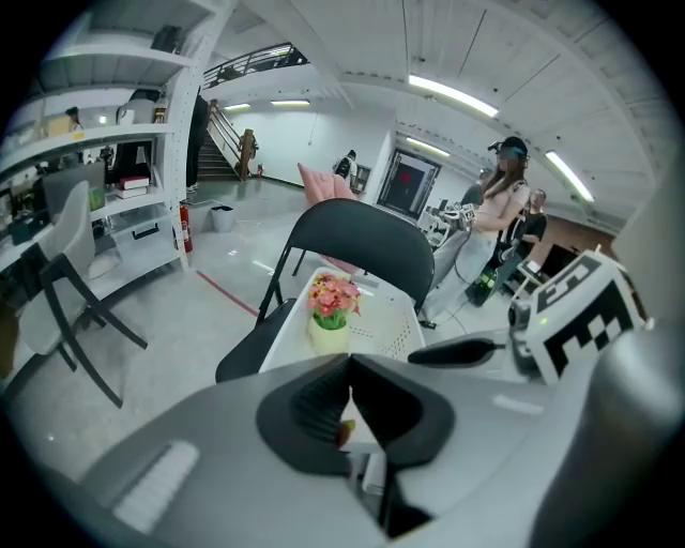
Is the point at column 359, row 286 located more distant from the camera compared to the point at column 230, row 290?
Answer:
No
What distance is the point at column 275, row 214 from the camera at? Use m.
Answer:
2.496
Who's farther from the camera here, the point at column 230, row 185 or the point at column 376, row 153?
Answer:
point at column 376, row 153
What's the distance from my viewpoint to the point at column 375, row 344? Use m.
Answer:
0.488
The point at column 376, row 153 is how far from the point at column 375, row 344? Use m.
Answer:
4.213
